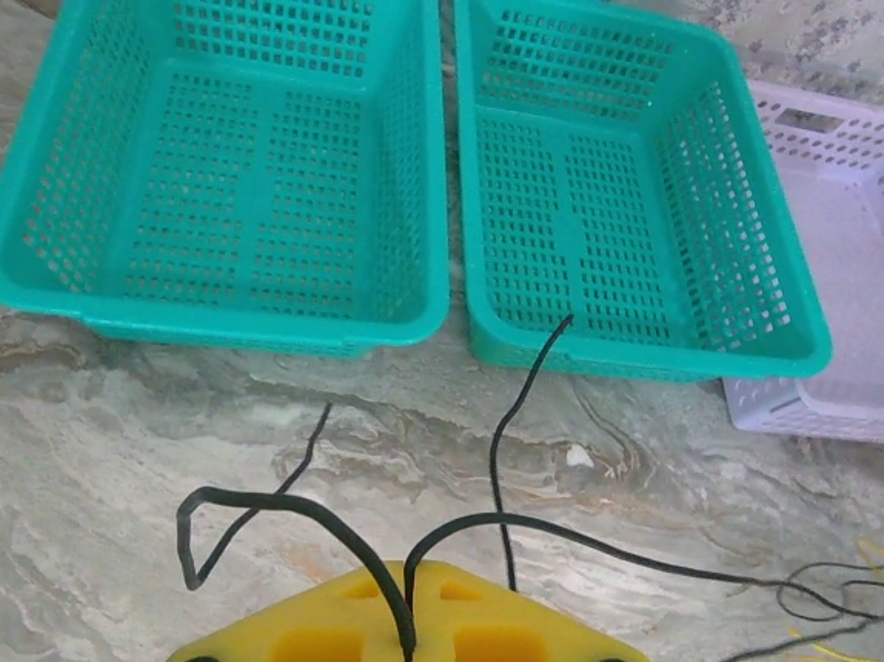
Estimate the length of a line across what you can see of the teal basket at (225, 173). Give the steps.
Real size ≈ 26.6 cm
Edge pixels: (0, 177), (444, 177)
Apparent size = 444 - 0 = 444 px
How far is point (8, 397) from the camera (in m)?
0.393
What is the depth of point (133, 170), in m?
0.478
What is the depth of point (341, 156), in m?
0.528
